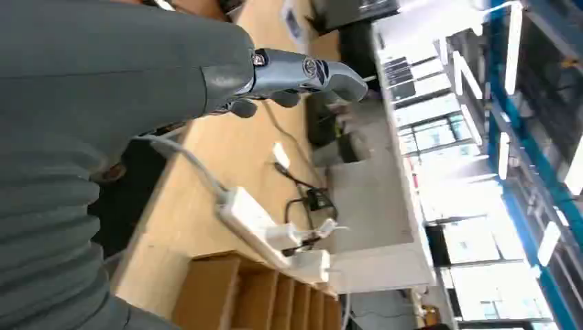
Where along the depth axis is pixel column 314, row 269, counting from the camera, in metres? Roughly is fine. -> ~0.51 metres
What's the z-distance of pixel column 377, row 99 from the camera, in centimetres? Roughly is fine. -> ~104 centimetres
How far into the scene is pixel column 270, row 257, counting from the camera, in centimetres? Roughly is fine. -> ~48 centimetres
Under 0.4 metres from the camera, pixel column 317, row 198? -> no
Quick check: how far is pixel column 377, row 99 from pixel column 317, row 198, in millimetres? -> ~495 millimetres
